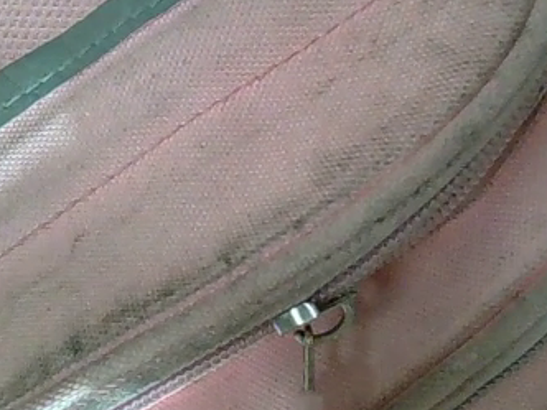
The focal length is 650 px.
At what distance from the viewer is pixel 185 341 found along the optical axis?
3.75 inches

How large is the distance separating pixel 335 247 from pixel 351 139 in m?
0.016

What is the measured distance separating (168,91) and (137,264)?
0.028 m

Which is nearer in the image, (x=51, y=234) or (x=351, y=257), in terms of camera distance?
(x=351, y=257)

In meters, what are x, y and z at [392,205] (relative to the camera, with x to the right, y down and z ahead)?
(0.016, 0.000, 0.088)

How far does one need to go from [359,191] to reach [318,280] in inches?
0.54

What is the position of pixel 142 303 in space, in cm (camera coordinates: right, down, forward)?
(-2.0, 1.5, 9.9)

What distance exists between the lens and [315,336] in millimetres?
93

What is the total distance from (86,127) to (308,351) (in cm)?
5.4

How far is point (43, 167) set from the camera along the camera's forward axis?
11.3 centimetres

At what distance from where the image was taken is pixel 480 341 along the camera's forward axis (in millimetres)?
93

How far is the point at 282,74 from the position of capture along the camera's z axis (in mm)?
100

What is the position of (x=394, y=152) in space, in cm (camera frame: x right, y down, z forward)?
(1.7, -0.7, 9.0)

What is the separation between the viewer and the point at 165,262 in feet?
0.323

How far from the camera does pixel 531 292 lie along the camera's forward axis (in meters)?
0.092

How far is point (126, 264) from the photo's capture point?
4.05 inches

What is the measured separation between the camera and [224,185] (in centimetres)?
9.8

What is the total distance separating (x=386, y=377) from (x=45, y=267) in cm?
6.1
